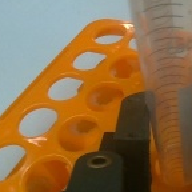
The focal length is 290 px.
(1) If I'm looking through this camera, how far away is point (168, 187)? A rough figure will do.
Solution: about 4 inches
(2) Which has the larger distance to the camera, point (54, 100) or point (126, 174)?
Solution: point (54, 100)
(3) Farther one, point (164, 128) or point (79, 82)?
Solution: point (79, 82)
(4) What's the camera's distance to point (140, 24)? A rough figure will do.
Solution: about 3 inches
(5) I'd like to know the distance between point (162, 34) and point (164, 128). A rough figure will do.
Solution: about 1 inch
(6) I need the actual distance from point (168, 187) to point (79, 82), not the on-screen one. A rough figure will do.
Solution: about 3 inches
